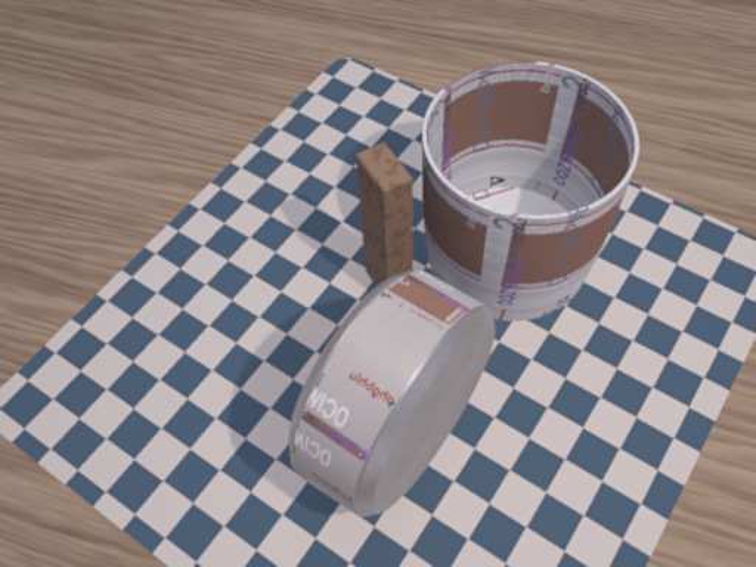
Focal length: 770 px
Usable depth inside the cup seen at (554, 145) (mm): 74 mm
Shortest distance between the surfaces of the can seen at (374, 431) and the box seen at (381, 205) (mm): 23 mm
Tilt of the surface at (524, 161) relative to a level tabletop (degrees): 85 degrees
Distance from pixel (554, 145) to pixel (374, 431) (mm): 174 mm
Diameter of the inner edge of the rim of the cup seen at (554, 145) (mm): 78 mm
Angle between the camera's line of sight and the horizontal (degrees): 57 degrees
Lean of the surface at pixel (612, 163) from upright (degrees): 1 degree
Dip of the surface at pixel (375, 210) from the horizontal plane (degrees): 90 degrees
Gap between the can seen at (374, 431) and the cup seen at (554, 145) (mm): 21 mm
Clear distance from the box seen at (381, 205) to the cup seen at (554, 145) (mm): 9 mm
